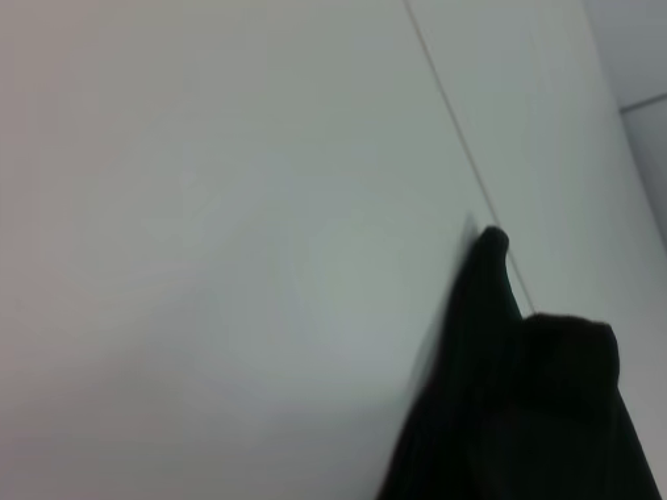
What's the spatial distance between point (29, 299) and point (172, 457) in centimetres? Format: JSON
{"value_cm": 4.1}

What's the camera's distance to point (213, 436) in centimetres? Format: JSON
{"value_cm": 16.2}

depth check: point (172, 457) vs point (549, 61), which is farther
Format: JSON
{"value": "point (549, 61)"}

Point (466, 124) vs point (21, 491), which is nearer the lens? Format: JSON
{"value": "point (21, 491)"}

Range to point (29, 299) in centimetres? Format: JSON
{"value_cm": 13.1}

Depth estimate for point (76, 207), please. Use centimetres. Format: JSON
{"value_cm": 14.5}

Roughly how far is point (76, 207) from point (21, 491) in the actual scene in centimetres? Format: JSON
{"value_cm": 5.0}

